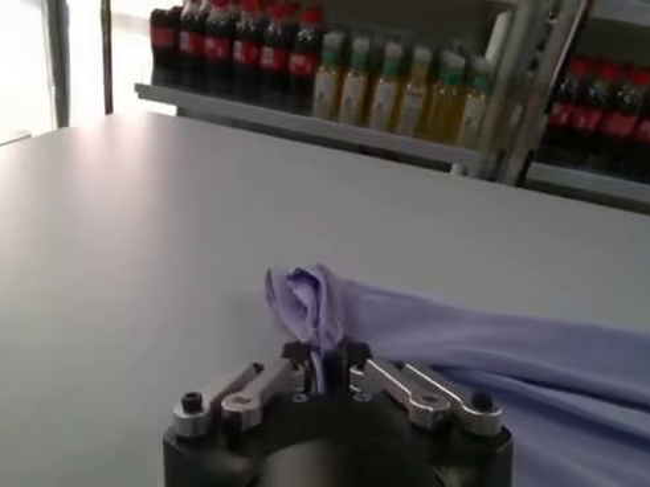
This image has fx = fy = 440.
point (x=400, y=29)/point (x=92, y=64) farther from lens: Point (x=92, y=64)
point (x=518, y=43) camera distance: 92.1 centimetres
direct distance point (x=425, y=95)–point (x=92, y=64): 145.4 centimetres
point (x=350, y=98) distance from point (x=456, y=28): 29.0 centimetres
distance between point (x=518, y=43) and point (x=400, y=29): 25.2 centimetres
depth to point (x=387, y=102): 97.2 centimetres
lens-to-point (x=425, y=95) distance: 95.9 centimetres
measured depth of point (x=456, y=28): 100.7 centimetres
